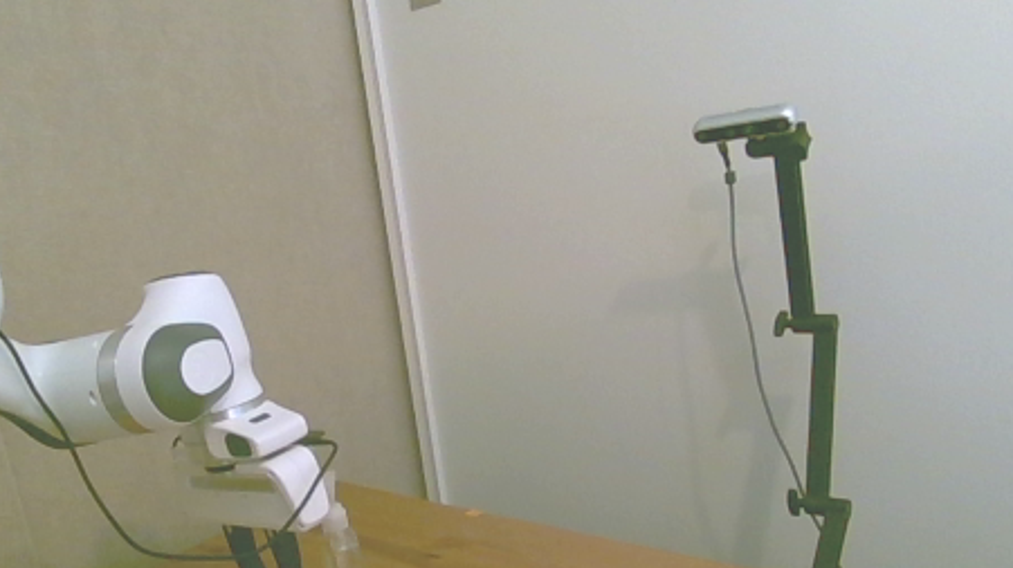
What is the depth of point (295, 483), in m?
0.813
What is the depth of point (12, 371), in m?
0.727
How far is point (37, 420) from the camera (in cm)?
75.8
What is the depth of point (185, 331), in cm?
75.6
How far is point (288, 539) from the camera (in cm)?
87.1
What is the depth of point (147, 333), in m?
0.739
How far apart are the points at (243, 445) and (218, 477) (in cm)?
9.3
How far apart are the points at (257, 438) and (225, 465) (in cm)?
7.1
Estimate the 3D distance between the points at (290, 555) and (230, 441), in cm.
13.8
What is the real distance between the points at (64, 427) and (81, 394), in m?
0.044
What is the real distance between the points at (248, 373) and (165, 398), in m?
0.128
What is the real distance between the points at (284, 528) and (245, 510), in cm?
4.3
